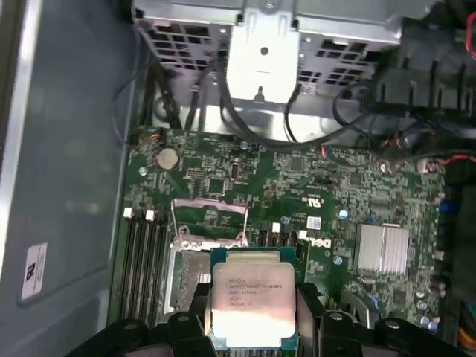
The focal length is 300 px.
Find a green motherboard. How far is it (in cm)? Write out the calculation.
Location: (316, 204)
Endpoints: (120, 223), (434, 253)
Apparent size = √((434 − 120)² + (253 − 223)²) = 315 px
Real size ≈ 30.0 cm
Distance from the camera = focal length × real size / apparent size = 300 × 30.0 / 315 = 28.6 cm
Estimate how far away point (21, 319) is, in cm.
16.8
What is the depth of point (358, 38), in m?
0.210
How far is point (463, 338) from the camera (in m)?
0.258
